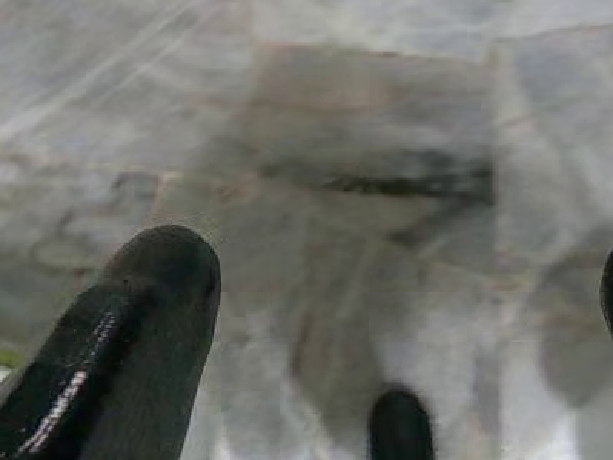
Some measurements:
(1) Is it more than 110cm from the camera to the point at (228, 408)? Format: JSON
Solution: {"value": false}
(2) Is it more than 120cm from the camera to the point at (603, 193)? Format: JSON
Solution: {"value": false}
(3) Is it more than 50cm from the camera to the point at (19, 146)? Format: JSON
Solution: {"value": true}
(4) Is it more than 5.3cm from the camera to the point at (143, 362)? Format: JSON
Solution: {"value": true}
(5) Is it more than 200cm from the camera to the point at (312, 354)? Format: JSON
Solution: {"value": false}
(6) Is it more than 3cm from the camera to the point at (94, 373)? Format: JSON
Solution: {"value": true}
